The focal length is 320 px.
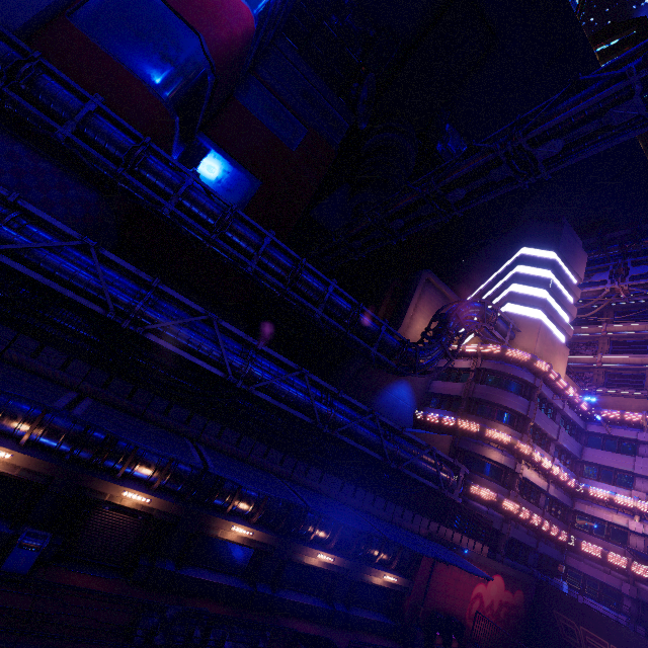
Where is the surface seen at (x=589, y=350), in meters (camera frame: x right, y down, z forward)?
(36.32, 3.67, 44.28)

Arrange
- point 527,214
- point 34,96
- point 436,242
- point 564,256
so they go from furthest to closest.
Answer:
point 527,214, point 436,242, point 564,256, point 34,96

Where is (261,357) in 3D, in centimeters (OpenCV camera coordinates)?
(-310, 169, 1611)

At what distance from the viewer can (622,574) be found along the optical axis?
26.3 metres

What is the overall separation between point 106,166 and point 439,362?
32.5 meters

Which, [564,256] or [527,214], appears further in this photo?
[527,214]

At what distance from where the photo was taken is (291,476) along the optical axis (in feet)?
54.5

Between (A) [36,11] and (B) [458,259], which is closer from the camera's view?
(A) [36,11]

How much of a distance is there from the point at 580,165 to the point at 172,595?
80832mm

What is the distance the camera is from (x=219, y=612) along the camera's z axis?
540 inches

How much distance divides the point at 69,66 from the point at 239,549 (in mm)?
25786

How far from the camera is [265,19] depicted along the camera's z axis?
25.0 metres

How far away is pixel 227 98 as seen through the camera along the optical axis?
28406 mm

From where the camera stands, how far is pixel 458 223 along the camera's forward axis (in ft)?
199

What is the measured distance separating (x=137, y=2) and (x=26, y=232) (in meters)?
16.8

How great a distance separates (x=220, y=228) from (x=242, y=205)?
12372 millimetres

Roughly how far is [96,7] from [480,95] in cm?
5971

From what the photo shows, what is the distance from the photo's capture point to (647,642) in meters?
20.7

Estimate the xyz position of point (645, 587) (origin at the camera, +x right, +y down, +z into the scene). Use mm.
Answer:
(24727, 20288, 24922)

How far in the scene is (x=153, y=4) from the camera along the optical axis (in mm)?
19156

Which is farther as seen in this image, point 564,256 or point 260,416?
point 564,256

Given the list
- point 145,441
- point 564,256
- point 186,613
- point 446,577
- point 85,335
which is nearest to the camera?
point 145,441

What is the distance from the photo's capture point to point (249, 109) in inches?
1192
